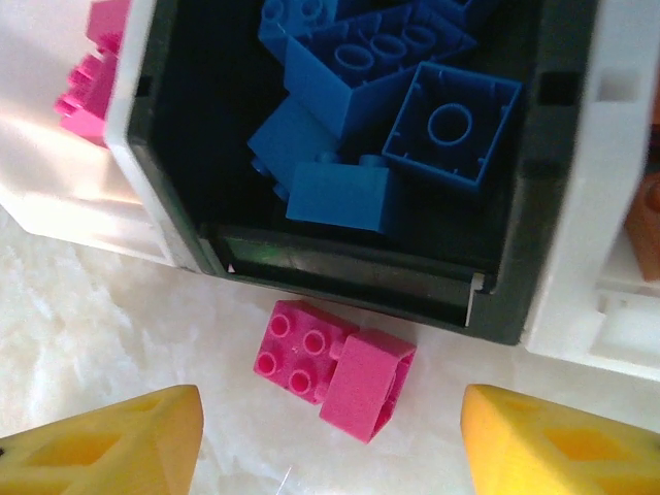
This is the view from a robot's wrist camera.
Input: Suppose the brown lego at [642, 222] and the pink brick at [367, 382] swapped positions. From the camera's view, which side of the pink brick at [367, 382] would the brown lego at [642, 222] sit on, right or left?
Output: left
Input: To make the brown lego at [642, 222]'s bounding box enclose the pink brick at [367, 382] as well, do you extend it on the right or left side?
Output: left
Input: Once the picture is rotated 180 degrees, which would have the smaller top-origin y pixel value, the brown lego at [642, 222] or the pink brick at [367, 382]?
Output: the pink brick
